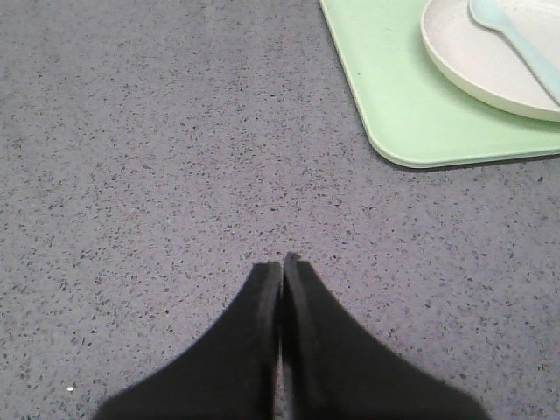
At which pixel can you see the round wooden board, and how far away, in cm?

I can't see the round wooden board here.

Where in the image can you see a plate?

column 472, row 52

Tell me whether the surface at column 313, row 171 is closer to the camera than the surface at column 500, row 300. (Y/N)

N.

